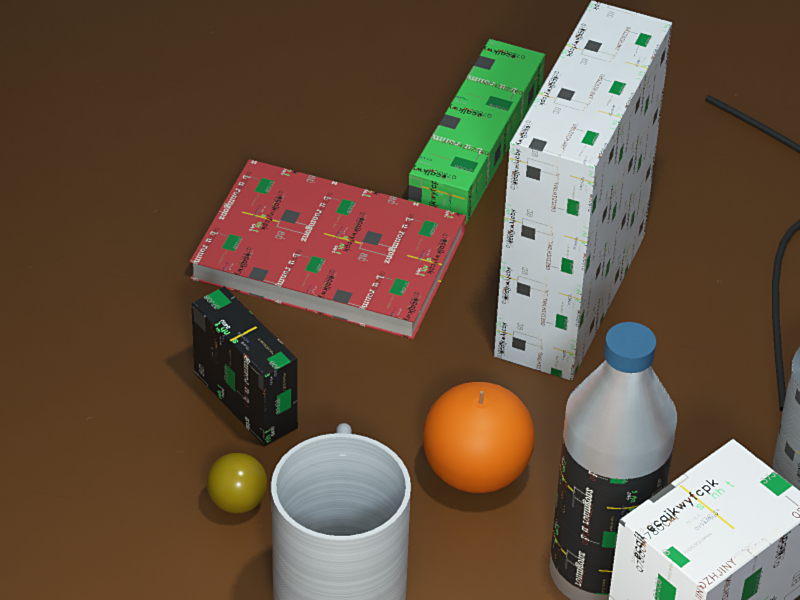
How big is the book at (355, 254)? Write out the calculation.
Actual size ≈ 17.3 cm
Edges: (215, 217), (442, 278)
Apparent size = √((442 − 215)² + (278 − 217)²) = 235 px
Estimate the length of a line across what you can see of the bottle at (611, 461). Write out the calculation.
Actual size ≈ 6.7 cm
Edges: (561, 456), (669, 468)
Apparent size = √((669 − 561)² + (468 − 456)²) = 109 px
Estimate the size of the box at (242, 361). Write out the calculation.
Actual size ≈ 10.4 cm
Edges: (192, 309), (297, 419)
Apparent size = √((297 − 192)² + (419 − 309)²) = 152 px
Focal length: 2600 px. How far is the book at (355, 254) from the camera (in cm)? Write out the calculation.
Distance = focal length × actual size / apparent size = 2600 × 17.3 / 235 = 191.4 cm
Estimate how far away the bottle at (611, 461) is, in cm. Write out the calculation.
Distance = focal length × actual size / apparent size = 2600 × 6.7 / 109 = 159.8 cm
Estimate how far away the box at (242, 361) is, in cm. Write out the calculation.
Distance = focal length × actual size / apparent size = 2600 × 10.4 / 152 = 177.9 cm
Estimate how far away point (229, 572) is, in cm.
169.7
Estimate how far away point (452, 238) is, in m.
1.90
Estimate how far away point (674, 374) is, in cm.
183.1
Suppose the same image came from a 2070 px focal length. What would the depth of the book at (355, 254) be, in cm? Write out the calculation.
Distance = focal length × actual size / apparent size = 2070 × 17.3 / 235 = 152.4 cm
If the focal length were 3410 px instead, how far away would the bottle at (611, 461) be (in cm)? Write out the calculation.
Distance = focal length × actual size / apparent size = 3410 × 6.7 / 109 = 209.6 cm
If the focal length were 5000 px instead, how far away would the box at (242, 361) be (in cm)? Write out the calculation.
Distance = focal length × actual size / apparent size = 5000 × 10.4 / 152 = 342.1 cm
